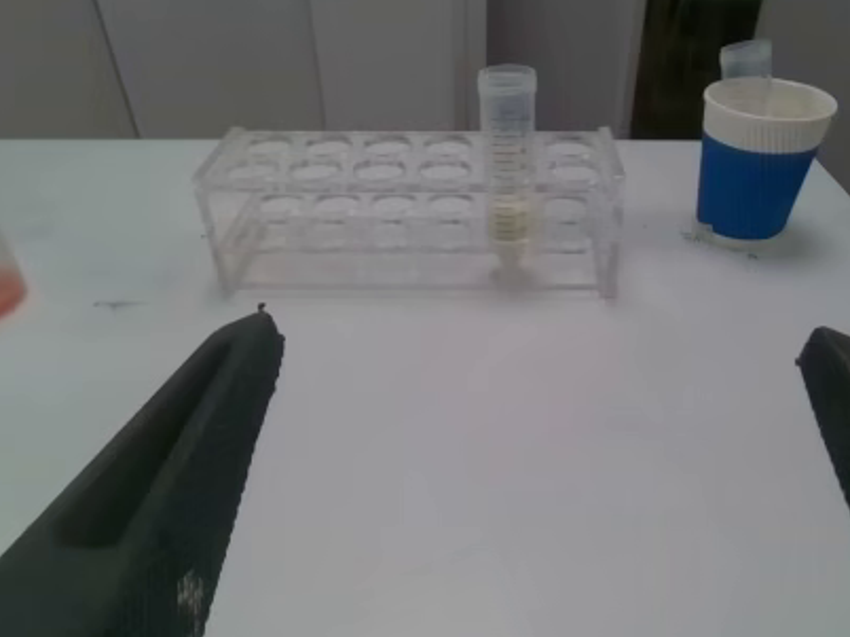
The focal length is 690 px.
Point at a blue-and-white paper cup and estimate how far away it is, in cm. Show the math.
Pixel: (758, 172)
Opposite edges: (761, 239), (772, 79)
Size in pixels = sqrt((772 - 761)^2 + (239 - 79)^2) = 160 px
Physical size ≈ 10.1 cm
Depth = focal length * physical size / size in pixels = 690 * 10.1 / 160 = 43.6 cm
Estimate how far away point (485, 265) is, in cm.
41.8
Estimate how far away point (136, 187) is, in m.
0.54
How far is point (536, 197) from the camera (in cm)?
39.1
